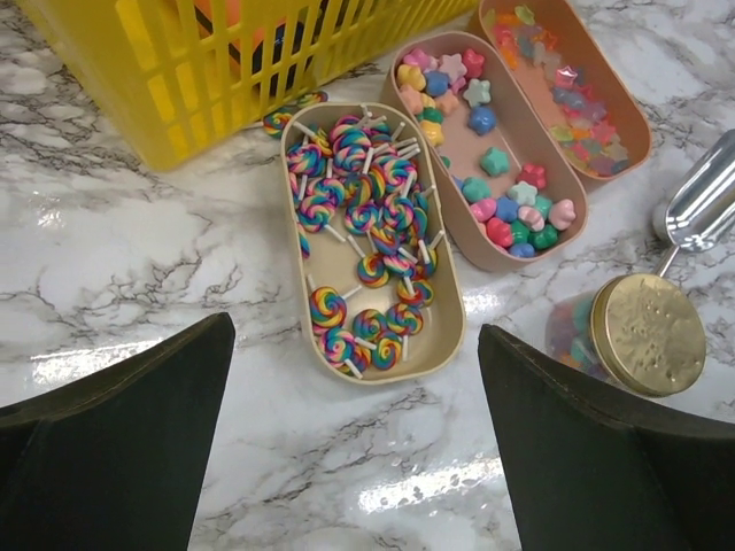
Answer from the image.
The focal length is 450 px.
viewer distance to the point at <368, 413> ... 12 in
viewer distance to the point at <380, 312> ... 12 in
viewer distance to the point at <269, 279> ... 12 in
